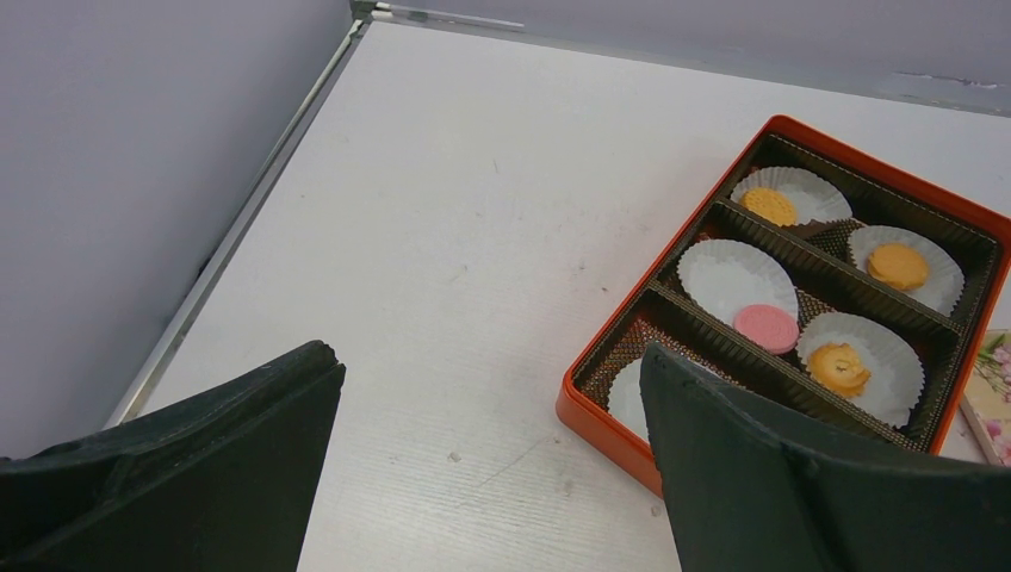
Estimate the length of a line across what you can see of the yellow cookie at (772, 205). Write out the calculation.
Physical size ≈ 4.6 cm
Opposite edges: (747, 192), (796, 218)
Apparent size = √((796 - 747)² + (218 - 192)²) = 55 px
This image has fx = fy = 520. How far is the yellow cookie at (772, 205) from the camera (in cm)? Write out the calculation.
Distance from the camera = focal length · physical size / apparent size = 520 · 4.6 / 55 = 43.5 cm
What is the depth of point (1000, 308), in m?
0.41
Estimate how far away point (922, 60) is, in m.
0.54
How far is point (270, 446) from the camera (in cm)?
10.6
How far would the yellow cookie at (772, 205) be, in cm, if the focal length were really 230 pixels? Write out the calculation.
Distance from the camera = focal length · physical size / apparent size = 230 · 4.6 / 55 = 19.2 cm
